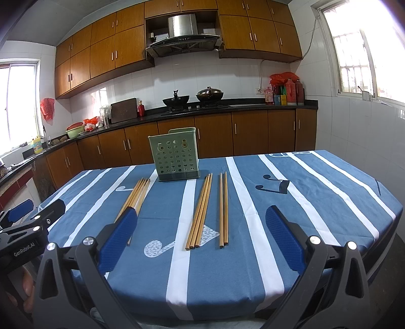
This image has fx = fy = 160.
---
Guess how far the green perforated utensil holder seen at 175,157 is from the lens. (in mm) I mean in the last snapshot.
438 mm.

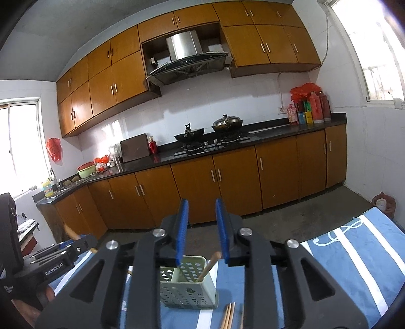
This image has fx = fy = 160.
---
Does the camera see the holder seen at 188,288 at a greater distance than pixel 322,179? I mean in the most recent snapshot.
No.

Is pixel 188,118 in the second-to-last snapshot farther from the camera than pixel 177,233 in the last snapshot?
Yes.

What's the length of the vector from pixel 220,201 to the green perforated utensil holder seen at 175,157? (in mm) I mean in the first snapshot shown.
183 mm.

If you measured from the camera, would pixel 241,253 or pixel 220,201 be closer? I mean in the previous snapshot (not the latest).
Pixel 241,253.

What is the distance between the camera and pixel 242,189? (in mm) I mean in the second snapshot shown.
1383 mm.

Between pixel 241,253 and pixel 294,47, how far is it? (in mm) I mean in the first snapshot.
2373 mm.

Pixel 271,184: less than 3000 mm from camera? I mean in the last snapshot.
Yes.

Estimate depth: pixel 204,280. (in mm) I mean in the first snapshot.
172 mm.

